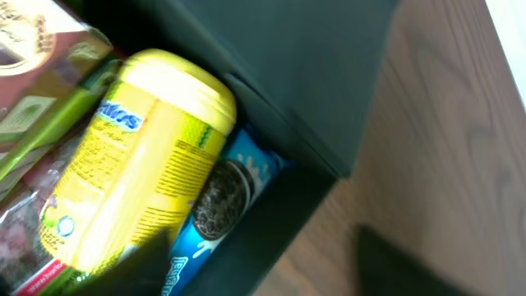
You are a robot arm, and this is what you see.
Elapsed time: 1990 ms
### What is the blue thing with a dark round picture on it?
It looks like a packet of Oreo cookies.

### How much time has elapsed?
1990 ms

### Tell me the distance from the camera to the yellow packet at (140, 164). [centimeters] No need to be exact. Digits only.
10

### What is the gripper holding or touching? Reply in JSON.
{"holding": null, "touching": null}

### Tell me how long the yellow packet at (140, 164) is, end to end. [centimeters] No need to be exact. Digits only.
9

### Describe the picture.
A black box on a brown wood-grain surface holds a yellow cylindrical container, a blue packet and other colourful packages, with blurry dark gripper tips at the bottom edge.

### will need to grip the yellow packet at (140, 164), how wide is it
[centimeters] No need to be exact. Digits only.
5

